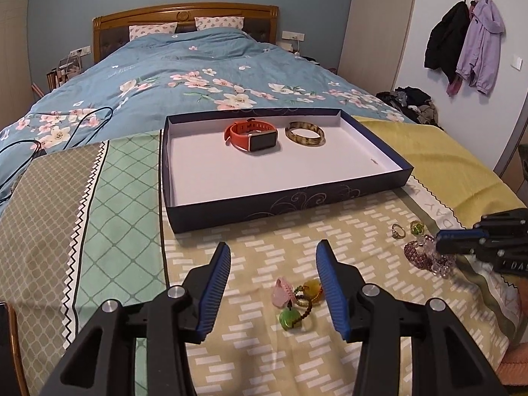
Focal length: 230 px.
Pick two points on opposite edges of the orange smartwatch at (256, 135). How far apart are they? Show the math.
Actual size ≈ 7.3 cm
Edge pixels: (224, 135), (277, 135)
Size in the image = 277 − 224 = 53 px
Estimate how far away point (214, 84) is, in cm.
70.5
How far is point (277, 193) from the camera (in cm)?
20.2
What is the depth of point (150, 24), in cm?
148.1
